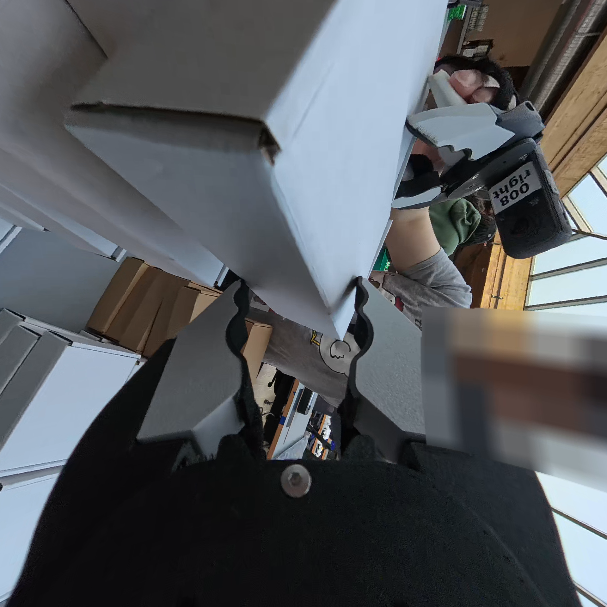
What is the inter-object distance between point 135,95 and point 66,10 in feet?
0.298

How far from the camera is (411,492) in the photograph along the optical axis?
0.158ft

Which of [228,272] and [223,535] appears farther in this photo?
[228,272]

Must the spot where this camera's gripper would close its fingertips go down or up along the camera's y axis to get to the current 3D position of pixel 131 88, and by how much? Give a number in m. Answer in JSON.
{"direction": "up", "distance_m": 0.030}

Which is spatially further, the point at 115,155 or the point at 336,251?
the point at 336,251

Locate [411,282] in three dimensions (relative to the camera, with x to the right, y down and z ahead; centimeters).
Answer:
(27.4, -5.4, 64.9)

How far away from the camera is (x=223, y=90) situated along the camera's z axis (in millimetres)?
44

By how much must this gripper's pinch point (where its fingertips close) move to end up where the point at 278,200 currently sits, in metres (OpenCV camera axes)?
(-0.005, -0.007, -0.100)

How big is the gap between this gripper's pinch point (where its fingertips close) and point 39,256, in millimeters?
462

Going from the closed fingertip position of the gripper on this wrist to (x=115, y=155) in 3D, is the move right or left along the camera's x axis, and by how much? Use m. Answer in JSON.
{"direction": "left", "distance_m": 0.046}

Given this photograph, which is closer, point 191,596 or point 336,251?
point 191,596

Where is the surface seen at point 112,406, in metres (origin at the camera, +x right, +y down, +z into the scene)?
(-0.052, 0.028, 0.069)

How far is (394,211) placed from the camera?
531 mm

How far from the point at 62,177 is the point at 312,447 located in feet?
9.977

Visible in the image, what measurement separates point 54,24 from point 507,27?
745.9cm

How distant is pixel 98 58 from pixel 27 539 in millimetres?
534

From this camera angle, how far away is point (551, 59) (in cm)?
430.5

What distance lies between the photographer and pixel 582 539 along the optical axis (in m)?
3.425

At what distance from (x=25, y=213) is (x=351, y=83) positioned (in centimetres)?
27.6

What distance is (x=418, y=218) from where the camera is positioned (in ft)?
1.788

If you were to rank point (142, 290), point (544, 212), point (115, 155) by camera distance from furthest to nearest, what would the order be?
point (142, 290), point (544, 212), point (115, 155)

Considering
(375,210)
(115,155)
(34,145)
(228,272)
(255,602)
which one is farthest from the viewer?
(228,272)

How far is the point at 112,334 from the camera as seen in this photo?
461mm

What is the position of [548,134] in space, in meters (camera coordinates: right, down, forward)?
(4.438, -3.055, 4.604)

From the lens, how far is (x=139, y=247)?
0.535 feet

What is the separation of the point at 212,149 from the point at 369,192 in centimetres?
8.4

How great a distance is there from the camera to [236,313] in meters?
0.105
